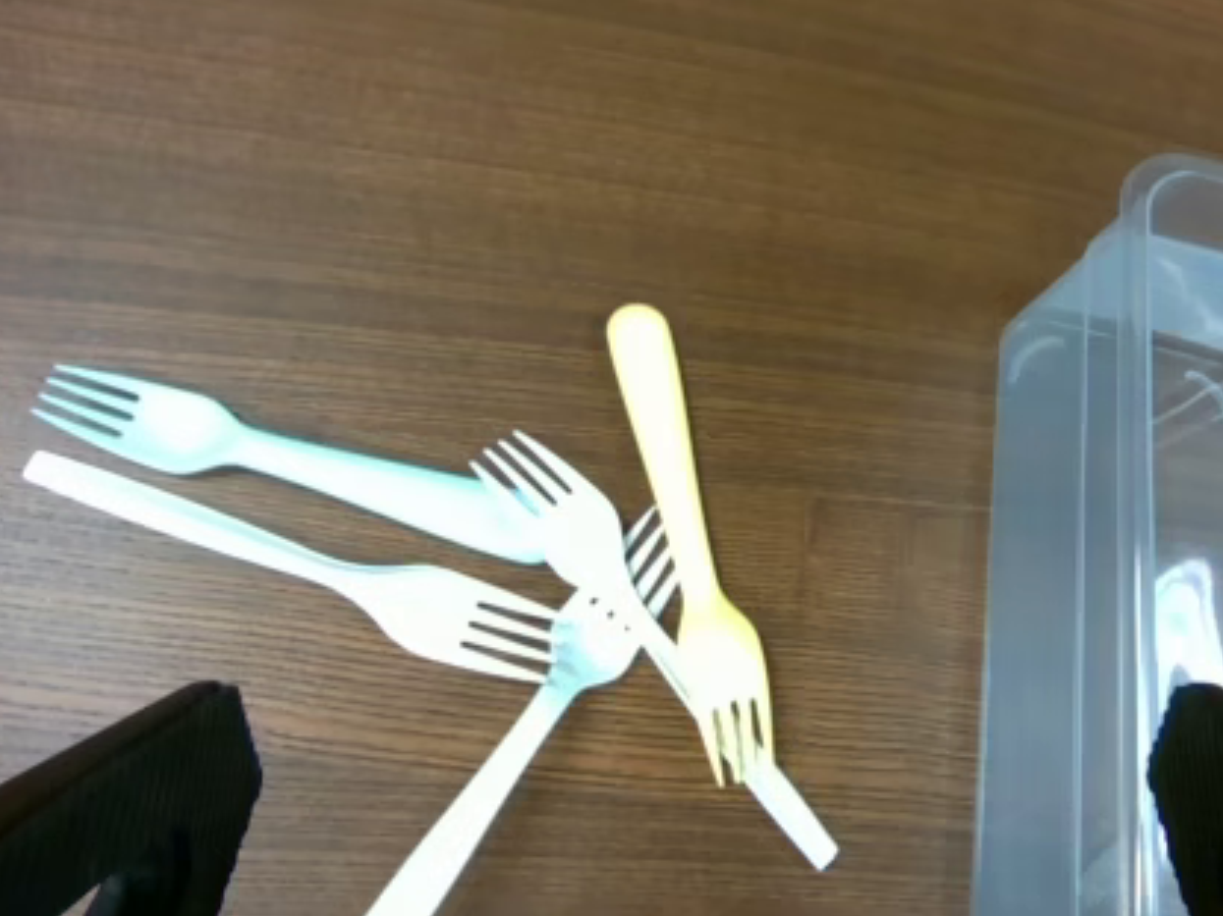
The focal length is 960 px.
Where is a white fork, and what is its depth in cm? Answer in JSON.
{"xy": [452, 619], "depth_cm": 29.1}
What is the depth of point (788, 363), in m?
0.35
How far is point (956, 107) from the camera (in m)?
0.41
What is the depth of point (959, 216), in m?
0.39
